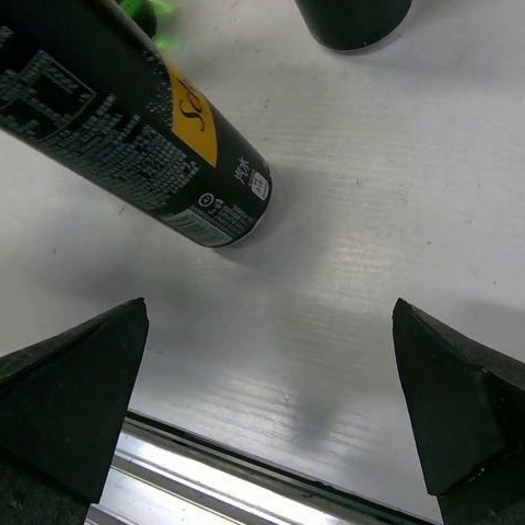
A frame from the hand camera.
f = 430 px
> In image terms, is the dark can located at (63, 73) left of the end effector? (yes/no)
yes
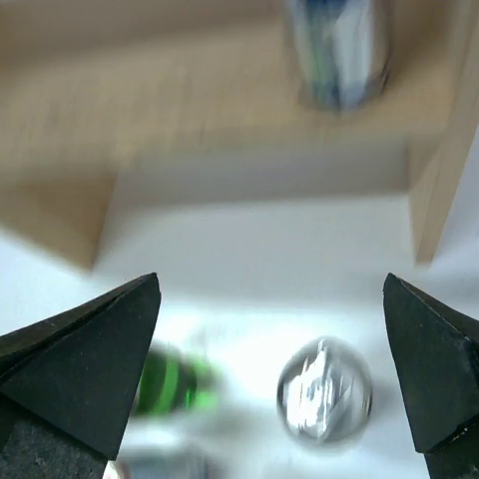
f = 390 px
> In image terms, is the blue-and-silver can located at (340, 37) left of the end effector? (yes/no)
no
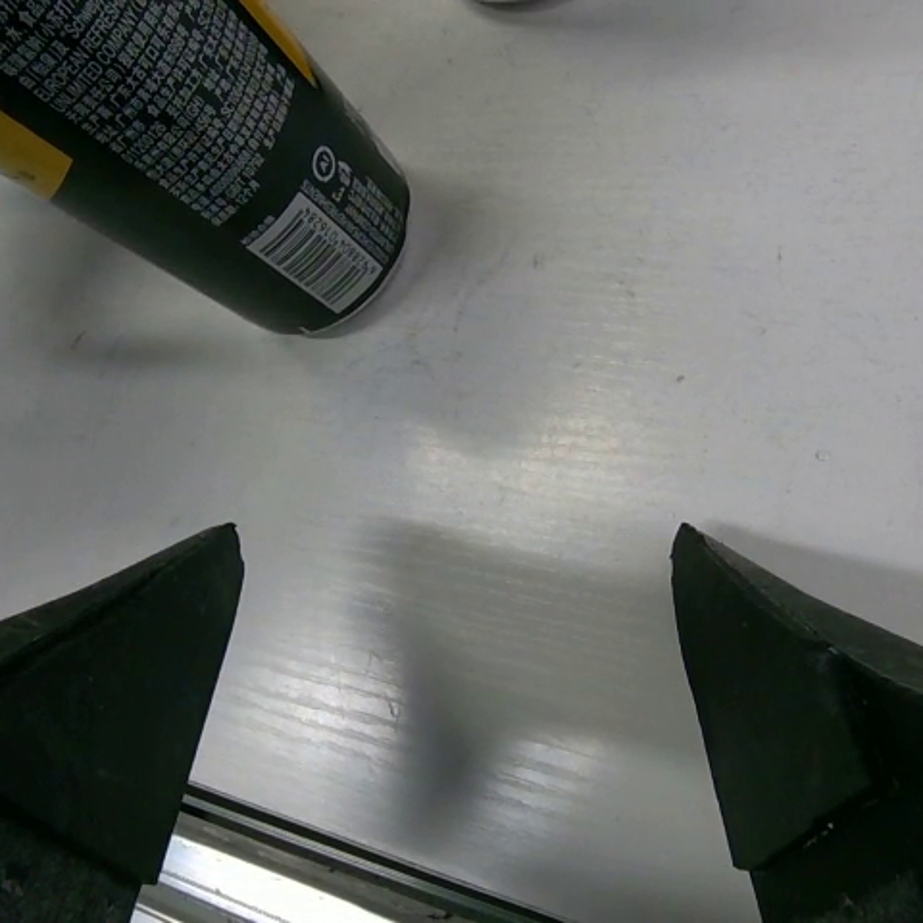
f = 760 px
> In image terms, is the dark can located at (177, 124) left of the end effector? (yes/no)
yes
